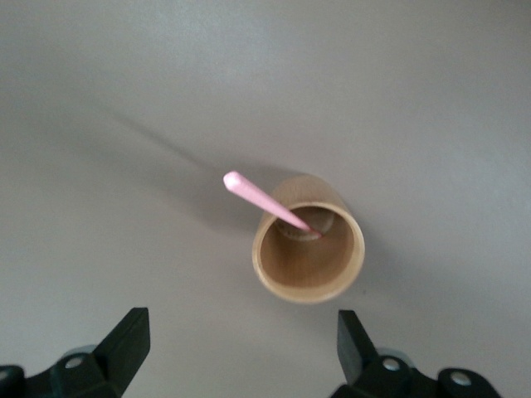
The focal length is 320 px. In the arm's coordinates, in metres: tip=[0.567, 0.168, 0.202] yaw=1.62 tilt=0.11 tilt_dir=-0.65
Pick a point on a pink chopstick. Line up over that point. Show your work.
Pink chopstick: pixel (236, 182)
Going straight down, the gripper lands at: (259, 258)
Error right in the image ≈ -0.003 m
Error up in the image ≈ 0.070 m
Image right, in the arm's axes = (cos(yaw), sin(yaw)) = (cos(1.62), sin(1.62)) = (-0.049, 0.999)
Image up, in the arm's axes = (-sin(yaw), cos(yaw)) = (-0.999, -0.049)
Move = error right × image right + error up × image up = -0.003 × (-0.049, 0.999) + 0.070 × (-0.999, -0.049) = (-0.070, -0.006) m
Target = tip + move = (0.567, 0.168) + (-0.070, -0.006) = (0.497, 0.162) m
Length of the move = √((-0.070)² + (-0.006)²) = 0.070 m
Already lined up (within 0.02 m)? 0.070 ≥ 0.02, so no
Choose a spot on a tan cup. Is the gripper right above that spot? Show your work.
Tan cup: pixel (325, 274)
Going straight down, the gripper lands at: (259, 258)
Error right in the image ≈ 0.053 m
Error up in the image ≈ -0.027 m
Image right, in the arm's axes = (cos(yaw), sin(yaw)) = (cos(1.62), sin(1.62)) = (-0.049, 0.999)
Image up, in the arm's axes = (-sin(yaw), cos(yaw)) = (-0.999, -0.049)
Move = error right × image right + error up × image up = 0.053 × (-0.049, 0.999) + (-0.027) × (-0.999, -0.049) = (0.024, 0.054) m
Target = tip + move = (0.567, 0.168) + (0.024, 0.054) = (0.591, 0.222) m
Length of the move = √(0.024² + 0.054²) = 0.059 m
Lined up (within 0.02 m)? 0.059 ≥ 0.02, so no
